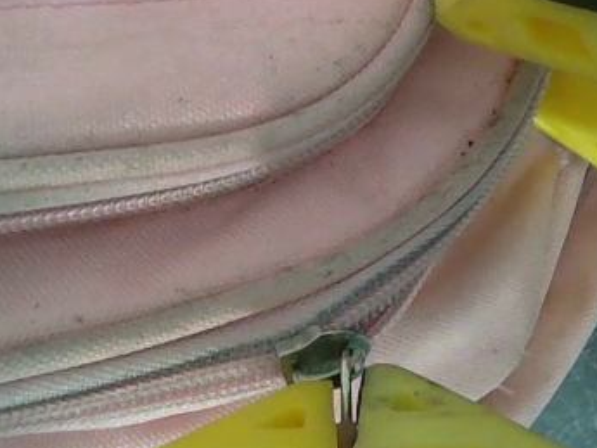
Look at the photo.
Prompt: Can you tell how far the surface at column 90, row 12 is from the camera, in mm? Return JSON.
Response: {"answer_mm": 102}

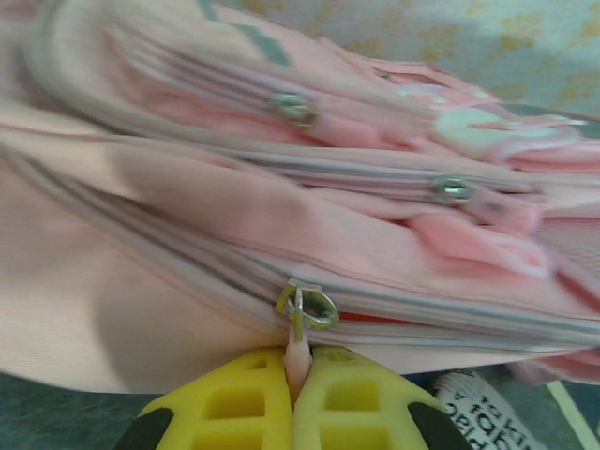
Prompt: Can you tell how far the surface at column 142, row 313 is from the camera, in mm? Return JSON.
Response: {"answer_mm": 110}

